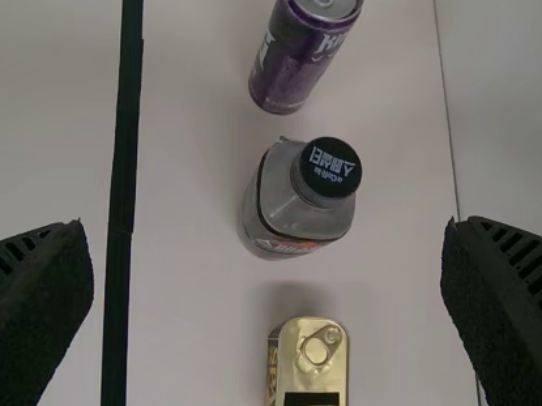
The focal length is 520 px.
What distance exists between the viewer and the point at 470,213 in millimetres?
478

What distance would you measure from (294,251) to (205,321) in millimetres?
105

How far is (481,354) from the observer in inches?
3.48

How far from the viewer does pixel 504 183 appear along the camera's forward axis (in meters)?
0.432

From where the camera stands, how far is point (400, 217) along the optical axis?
0.479 meters

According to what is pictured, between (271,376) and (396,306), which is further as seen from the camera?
(396,306)

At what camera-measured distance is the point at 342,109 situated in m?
0.495

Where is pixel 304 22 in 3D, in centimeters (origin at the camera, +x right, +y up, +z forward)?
(2.3, 12.1, 34.4)

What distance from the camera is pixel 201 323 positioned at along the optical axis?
41.9 centimetres

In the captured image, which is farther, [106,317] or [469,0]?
[469,0]

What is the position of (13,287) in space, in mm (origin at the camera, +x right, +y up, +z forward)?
(-42, -14, 87)

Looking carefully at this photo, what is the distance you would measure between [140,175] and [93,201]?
4.3 cm

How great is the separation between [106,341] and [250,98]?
0.792ft

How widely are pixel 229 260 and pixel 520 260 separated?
14.08 inches

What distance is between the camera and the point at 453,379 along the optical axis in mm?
450

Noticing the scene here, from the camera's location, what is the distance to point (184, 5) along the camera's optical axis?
487 millimetres

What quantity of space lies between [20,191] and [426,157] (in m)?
0.364

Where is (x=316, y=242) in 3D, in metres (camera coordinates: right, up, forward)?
(0.031, -0.026, 0.342)

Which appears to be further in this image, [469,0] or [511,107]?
[469,0]

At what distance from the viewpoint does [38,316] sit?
0.296 feet

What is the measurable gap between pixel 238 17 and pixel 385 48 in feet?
0.504
